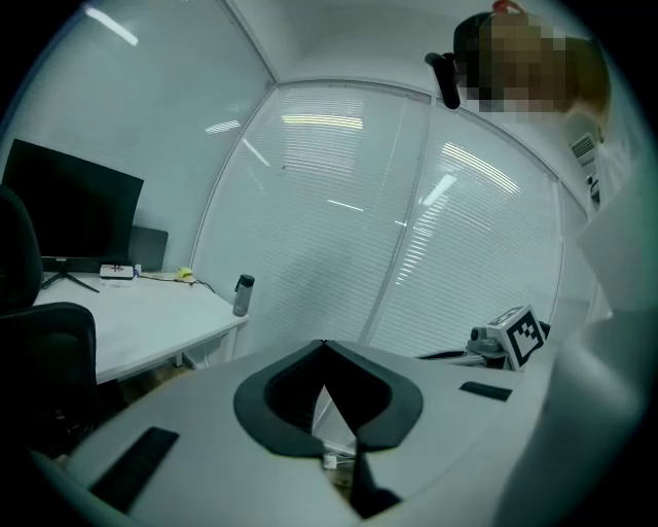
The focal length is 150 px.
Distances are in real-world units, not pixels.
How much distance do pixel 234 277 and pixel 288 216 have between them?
47.3 centimetres

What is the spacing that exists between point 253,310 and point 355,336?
1.837 ft

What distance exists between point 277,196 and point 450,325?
1.108 m

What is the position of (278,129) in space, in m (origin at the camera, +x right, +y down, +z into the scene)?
(-0.323, -0.888, 0.807)

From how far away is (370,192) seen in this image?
0.691 m

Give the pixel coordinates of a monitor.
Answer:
[72, 211]

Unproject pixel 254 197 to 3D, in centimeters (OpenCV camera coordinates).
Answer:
(-42.4, -39.0, 81.6)

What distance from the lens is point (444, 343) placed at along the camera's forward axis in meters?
0.600

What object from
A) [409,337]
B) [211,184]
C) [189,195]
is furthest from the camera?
[211,184]

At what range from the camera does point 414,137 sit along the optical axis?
0.647 meters

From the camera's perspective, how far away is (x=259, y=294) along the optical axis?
0.793 meters

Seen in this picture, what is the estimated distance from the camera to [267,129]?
0.824 meters

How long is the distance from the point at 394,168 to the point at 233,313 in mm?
1074

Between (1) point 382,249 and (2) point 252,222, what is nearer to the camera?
(1) point 382,249

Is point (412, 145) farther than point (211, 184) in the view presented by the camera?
No

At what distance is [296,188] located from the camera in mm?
764

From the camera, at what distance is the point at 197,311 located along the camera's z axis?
562mm

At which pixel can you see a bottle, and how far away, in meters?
(244, 295), 0.690 meters

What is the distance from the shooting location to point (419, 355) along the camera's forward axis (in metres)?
0.620
